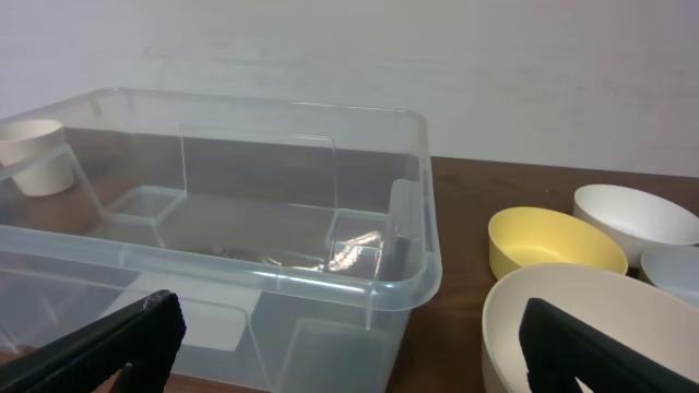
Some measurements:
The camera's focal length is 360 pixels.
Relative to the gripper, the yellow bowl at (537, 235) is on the right.
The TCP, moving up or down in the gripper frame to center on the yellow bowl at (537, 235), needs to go 132 mm down.
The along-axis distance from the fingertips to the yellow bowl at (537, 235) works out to 267 mm.
